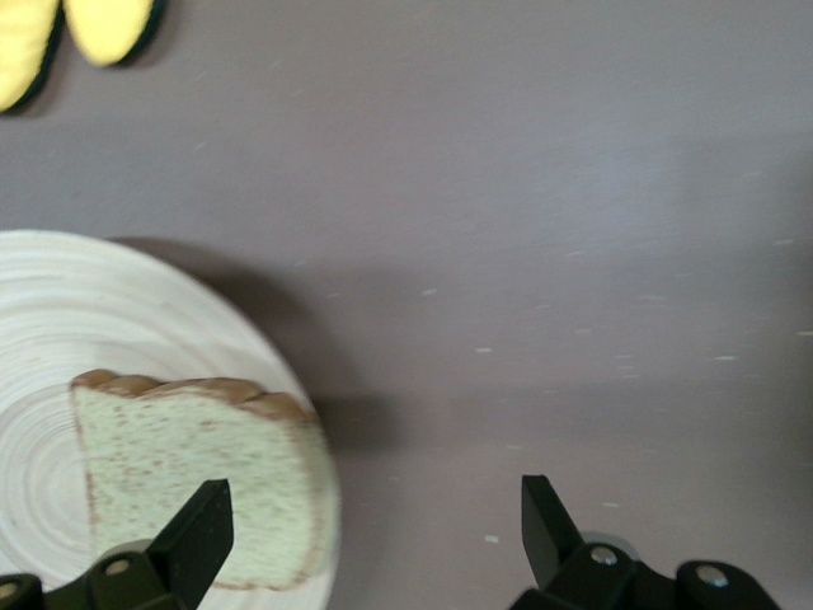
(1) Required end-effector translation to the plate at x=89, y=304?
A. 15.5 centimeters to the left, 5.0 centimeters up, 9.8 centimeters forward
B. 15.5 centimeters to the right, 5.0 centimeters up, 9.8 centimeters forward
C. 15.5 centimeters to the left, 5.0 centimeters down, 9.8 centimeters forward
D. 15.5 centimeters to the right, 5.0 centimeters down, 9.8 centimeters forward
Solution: A
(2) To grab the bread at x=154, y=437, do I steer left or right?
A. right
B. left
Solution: B
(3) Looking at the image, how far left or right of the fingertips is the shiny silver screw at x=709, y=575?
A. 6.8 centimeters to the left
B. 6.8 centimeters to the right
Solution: B
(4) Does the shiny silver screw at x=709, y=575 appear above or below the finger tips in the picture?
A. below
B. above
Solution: A
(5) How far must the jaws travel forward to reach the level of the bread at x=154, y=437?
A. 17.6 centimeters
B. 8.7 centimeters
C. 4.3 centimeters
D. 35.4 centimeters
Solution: B
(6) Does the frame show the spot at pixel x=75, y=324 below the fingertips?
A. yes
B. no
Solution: B
